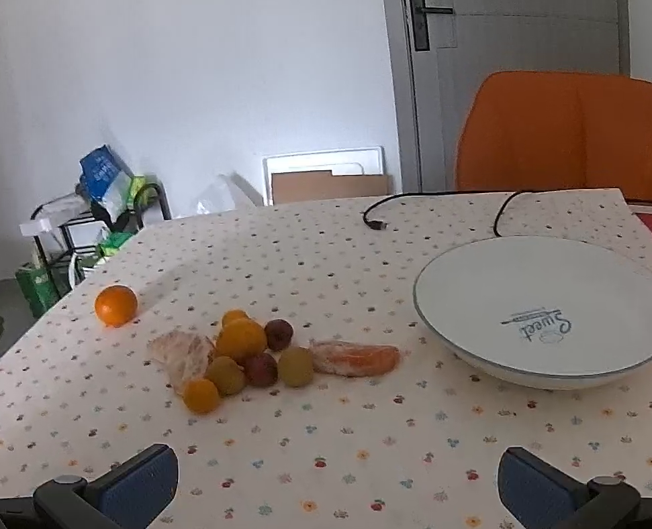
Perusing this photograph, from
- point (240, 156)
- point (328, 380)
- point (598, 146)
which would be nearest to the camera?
point (328, 380)

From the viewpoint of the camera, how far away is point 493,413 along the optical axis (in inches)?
11.70

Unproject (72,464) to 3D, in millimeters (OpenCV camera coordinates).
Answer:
(-180, 135, 301)

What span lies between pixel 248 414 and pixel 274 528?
102 mm

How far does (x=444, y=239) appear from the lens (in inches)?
21.38

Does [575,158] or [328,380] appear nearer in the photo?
[328,380]

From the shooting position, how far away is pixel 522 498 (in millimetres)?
103

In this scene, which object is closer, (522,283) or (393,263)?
(522,283)

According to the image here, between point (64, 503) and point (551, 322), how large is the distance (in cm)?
37.1

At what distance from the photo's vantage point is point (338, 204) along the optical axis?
691 millimetres

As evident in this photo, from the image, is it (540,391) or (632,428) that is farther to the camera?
(540,391)

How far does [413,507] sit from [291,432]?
0.097 metres

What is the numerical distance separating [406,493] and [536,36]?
5.728ft

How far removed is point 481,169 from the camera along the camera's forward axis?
77.6cm

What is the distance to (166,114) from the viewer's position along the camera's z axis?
1927 mm

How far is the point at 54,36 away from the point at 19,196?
0.840 meters

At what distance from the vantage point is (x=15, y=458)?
309 mm

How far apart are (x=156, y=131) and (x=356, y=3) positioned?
94.8 centimetres

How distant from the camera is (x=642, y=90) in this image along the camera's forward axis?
731 mm

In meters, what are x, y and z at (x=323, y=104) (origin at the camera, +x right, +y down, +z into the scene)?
(-0.012, -0.602, 1.815)

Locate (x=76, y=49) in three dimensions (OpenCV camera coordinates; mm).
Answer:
(-1064, -959, 1836)

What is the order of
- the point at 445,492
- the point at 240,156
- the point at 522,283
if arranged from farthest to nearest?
1. the point at 240,156
2. the point at 522,283
3. the point at 445,492

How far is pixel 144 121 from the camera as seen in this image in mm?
1951
